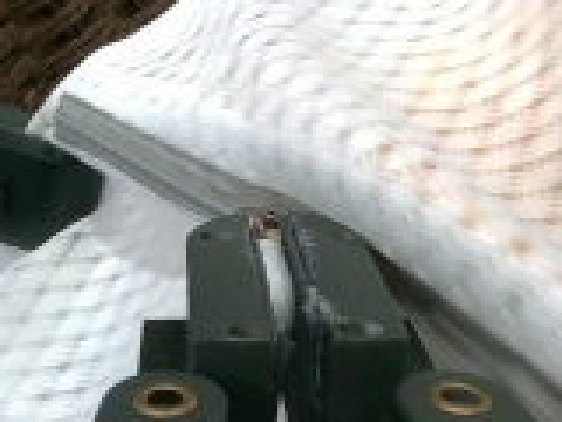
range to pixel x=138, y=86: 14.3 cm
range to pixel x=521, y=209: 11.0 cm
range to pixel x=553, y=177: 11.5 cm
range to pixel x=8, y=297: 14.4 cm
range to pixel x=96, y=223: 15.5 cm
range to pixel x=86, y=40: 24.8 cm
